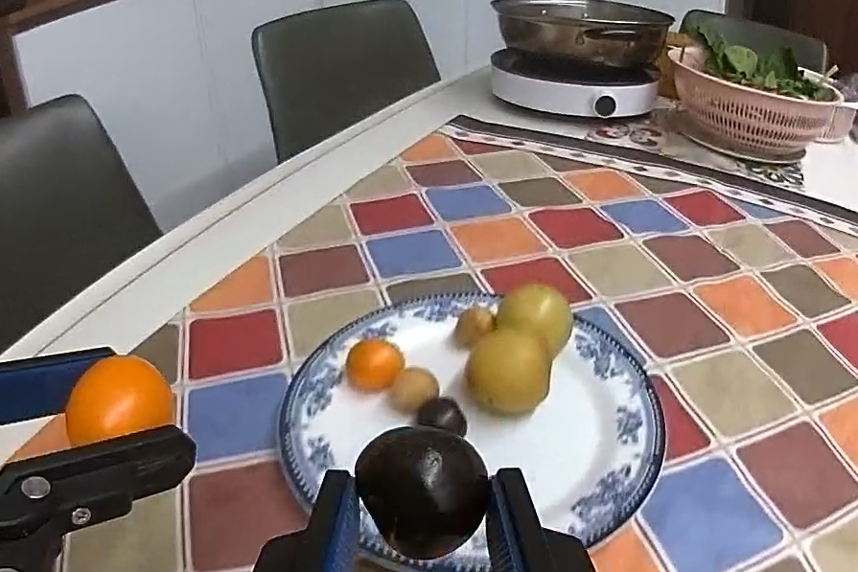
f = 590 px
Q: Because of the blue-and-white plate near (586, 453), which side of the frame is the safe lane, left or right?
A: left
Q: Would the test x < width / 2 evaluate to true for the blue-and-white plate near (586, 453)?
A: no
